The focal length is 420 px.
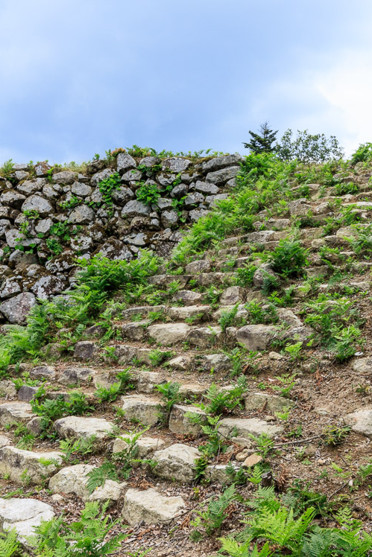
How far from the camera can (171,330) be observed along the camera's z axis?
20.2 feet

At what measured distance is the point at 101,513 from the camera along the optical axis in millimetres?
3275

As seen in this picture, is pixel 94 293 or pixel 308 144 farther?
pixel 308 144

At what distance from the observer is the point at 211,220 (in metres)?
9.38

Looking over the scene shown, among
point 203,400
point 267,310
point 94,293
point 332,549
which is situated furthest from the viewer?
point 94,293

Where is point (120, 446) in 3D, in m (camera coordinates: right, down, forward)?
(-0.65, 1.67, 4.19)

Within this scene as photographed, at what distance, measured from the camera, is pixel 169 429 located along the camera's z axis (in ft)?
14.5

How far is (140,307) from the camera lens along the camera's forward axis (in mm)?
7136

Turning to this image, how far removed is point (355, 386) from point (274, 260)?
288cm

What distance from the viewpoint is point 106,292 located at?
25.8 feet

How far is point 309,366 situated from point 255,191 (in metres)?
6.55

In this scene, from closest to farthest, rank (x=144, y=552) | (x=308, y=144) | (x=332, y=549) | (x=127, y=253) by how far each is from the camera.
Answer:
(x=332, y=549) → (x=144, y=552) → (x=127, y=253) → (x=308, y=144)

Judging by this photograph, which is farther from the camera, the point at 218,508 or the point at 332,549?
the point at 218,508

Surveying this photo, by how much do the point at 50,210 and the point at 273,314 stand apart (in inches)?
323

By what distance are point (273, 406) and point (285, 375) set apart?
1.53ft

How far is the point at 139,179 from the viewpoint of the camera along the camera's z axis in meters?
11.8

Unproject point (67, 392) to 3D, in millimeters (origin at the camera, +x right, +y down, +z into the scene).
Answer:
(-1538, 1484, 5468)

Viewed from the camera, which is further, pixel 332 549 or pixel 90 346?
pixel 90 346

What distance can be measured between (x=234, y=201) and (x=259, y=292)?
15.1ft

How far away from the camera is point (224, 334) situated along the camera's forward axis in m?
5.56

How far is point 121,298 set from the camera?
771 cm

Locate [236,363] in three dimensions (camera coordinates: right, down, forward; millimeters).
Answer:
(581, 980, 4866)

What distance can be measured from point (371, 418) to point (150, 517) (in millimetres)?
1929
